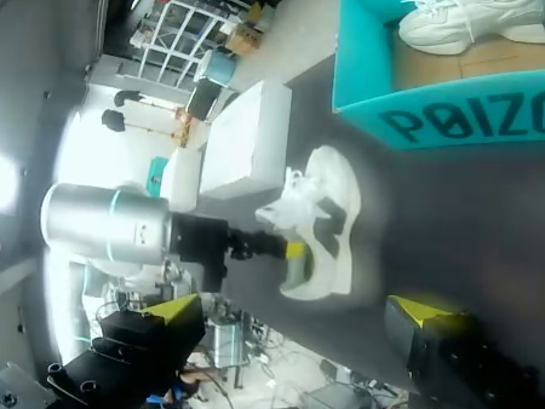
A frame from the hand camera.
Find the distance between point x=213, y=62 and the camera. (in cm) The depth is 326.6 centimeters.
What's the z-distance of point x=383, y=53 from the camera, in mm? 386 millimeters from the camera.
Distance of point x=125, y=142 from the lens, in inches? Estimated at 156.2 inches.
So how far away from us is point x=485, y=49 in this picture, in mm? Roughly 243 millimeters.
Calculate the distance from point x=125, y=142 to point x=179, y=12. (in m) Approximately 2.402 meters.
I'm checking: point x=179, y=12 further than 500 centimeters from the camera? No.
